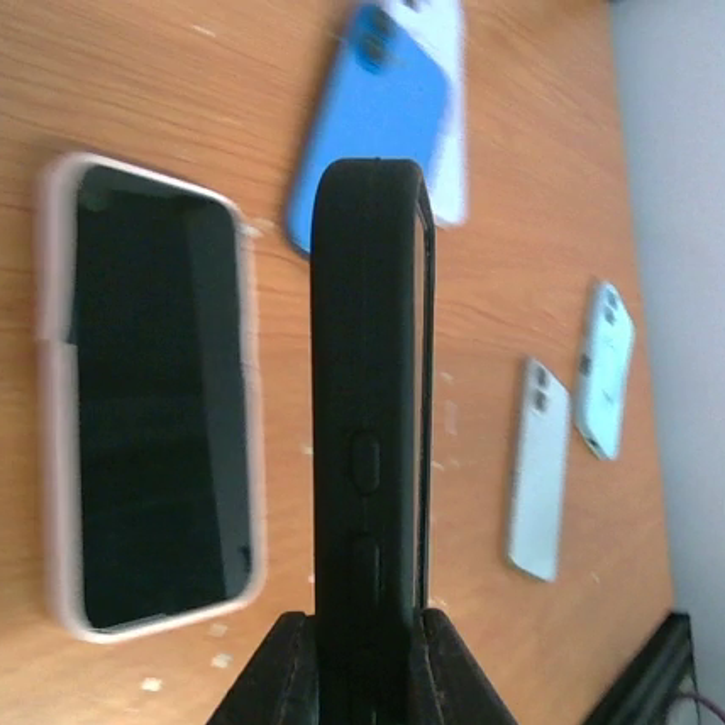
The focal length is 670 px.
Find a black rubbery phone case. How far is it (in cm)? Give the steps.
Location: (368, 202)
Opposite edges: (314, 477), (416, 479)
Apparent size = √((416 - 314)² + (479 - 477)²) = 102 px
Physical size ≈ 1.2 cm
Distance from the camera = focal length × physical size / apparent size = 670 × 1.2 / 102 = 7.9 cm
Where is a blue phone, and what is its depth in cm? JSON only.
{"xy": [383, 100], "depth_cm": 32.5}
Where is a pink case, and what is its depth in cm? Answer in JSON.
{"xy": [60, 178], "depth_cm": 19.7}
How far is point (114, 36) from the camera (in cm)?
22.9
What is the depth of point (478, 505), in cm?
40.1
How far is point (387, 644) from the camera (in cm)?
7.9
